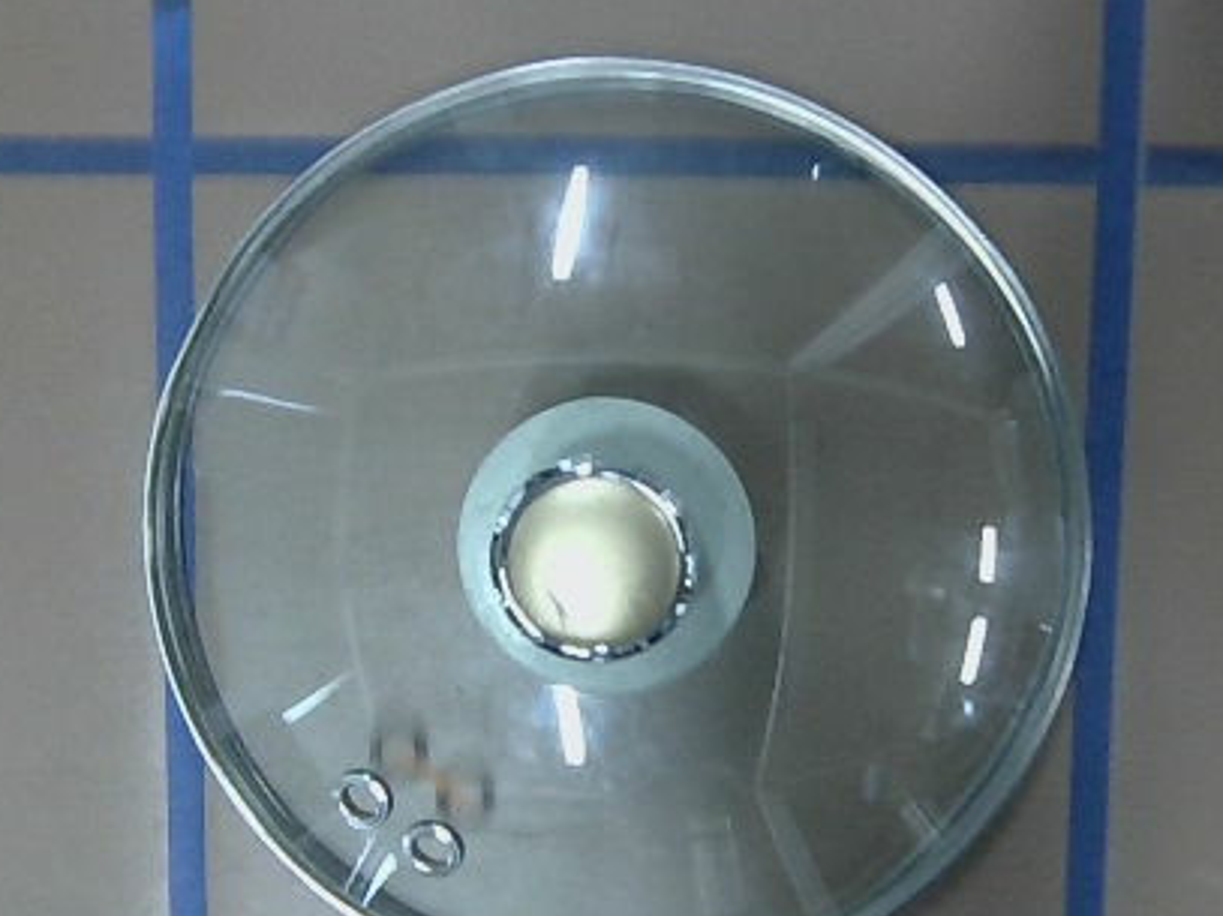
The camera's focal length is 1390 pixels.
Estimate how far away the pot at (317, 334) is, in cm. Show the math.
Real size ≈ 23.3 cm
Opposite edges: (145, 528), (1089, 528)
Apparent size = 1089 − 145 = 944 px
Distance from the camera = focal length × real size / apparent size = 1390 × 23.3 / 944 = 34.3 cm
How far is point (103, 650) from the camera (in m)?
0.36
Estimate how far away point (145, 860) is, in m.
0.37
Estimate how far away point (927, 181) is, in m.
0.34
